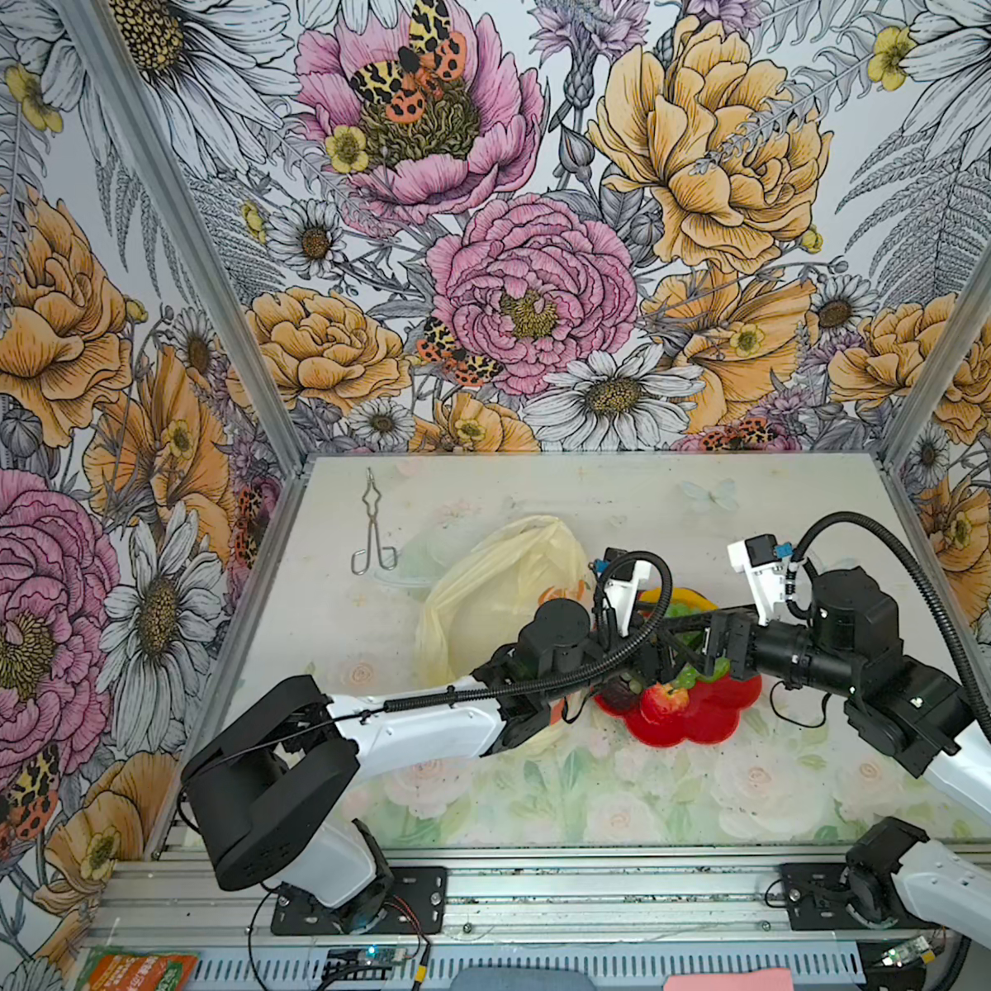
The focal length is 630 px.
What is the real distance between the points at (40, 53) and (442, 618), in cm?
78.6
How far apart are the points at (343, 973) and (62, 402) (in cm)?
73.0
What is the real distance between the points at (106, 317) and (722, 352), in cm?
90.0
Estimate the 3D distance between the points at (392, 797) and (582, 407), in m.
0.728
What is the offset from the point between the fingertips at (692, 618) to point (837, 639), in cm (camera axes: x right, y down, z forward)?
9.3, -1.3, -19.0
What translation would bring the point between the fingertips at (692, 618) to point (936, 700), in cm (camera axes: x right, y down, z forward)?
16.2, 3.2, -22.3
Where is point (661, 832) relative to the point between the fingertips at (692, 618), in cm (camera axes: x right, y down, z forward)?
-3.0, 28.3, 5.4
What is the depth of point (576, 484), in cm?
122.6
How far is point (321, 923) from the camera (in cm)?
73.5
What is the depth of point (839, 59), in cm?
78.0
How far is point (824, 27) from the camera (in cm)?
75.7
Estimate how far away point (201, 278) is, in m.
0.944
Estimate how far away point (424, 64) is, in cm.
78.0
